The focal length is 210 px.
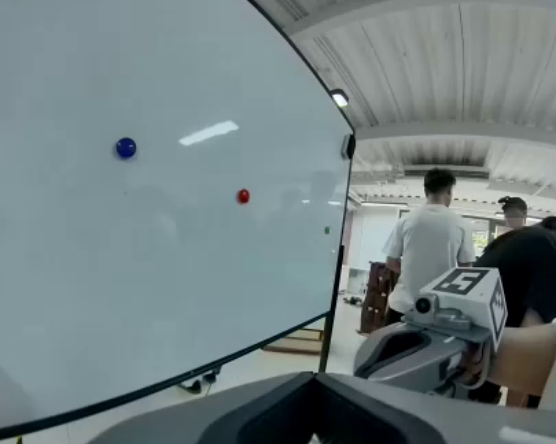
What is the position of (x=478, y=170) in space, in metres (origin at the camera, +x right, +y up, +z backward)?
(3.416, 1.128, -2.721)

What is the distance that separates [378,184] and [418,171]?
2.826 ft

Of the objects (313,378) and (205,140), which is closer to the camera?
(313,378)

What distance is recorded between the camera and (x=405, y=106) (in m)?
2.354

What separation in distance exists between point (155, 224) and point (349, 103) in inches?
118.97

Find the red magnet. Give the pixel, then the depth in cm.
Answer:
(245, 195), 47.5 cm

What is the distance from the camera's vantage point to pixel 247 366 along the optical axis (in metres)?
1.378

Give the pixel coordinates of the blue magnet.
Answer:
(124, 148)

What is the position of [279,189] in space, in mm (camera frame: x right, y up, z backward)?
(3, 87, -571)

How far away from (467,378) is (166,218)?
459 millimetres

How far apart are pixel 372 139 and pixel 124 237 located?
130.65 inches

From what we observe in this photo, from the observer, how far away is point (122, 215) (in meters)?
0.280

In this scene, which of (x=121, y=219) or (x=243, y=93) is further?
(x=243, y=93)

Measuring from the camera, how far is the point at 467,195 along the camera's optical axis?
3.350 m

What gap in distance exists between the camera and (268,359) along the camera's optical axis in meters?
1.495

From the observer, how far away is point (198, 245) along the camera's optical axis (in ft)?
1.253

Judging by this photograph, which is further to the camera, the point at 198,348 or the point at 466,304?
the point at 198,348

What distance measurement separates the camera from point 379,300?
7.127 ft

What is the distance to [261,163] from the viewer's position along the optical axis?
1.696 ft
